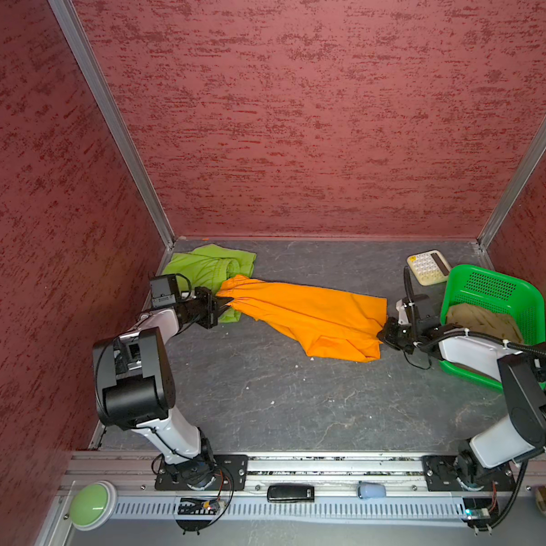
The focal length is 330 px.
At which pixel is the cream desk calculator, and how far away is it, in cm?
(429, 268), 113.9 cm
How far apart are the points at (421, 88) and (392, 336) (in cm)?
65.5
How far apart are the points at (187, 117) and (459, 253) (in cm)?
101.1
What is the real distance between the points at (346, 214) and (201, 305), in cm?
61.4
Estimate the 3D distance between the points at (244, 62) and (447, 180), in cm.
70.3
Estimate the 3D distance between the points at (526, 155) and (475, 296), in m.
0.457
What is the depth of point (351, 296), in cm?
107.0
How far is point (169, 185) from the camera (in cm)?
110.6
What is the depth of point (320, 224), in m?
1.234
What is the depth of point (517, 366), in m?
0.482
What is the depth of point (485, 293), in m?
1.076
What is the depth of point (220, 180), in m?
1.081
